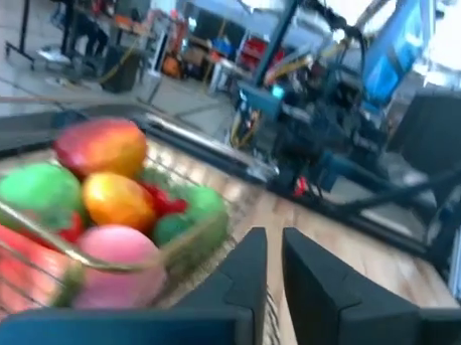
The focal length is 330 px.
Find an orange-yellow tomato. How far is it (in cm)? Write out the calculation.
Pixel: (118, 201)
Opposite edges: (83, 195), (152, 206)
Apparent size = sqrt((152 - 83)**2 + (206 - 195)**2) = 70 px
Physical size ~ 6.0 cm
Distance from the camera = focal length * physical size / apparent size = 330 * 6.0 / 70 = 28.3 cm
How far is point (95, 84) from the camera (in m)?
3.65
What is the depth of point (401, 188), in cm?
66.9
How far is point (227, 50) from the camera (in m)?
3.82
